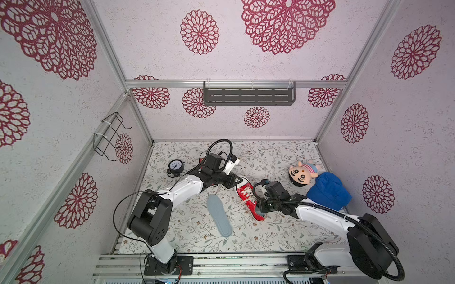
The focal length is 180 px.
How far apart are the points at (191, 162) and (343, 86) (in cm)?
97.3
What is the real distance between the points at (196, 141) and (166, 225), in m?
0.800
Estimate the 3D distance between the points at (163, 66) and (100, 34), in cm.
26.8
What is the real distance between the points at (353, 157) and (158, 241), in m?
1.003
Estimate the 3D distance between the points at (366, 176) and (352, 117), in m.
0.321
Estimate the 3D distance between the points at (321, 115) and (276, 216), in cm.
71.2
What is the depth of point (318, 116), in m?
1.138
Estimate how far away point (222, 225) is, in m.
0.862
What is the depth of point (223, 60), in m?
0.870
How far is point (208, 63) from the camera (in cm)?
88.1
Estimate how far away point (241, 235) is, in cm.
83.7
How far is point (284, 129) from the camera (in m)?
1.220
